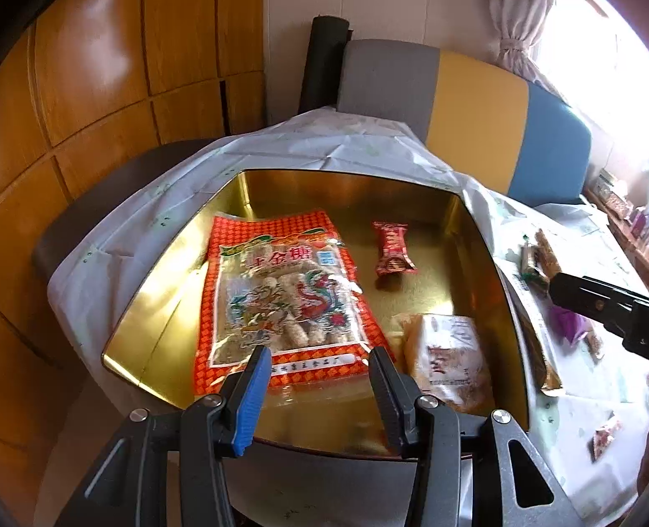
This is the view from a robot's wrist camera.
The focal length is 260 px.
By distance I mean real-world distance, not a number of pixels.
How much distance lies between the spot at pixel (450, 422) and the spot at pixel (473, 213), point to point?
0.341 metres
Is the spot at pixel (393, 342) less than 0.1 metres away from where the picture was taken?
no
What's the distance from my viewpoint to the spot at pixel (235, 451)?
0.057 metres
If I'm looking through this camera, how far away is the spot at pixel (508, 332)?
0.143 metres
the spot at pixel (473, 213) further from lens than the spot at pixel (115, 409)
yes
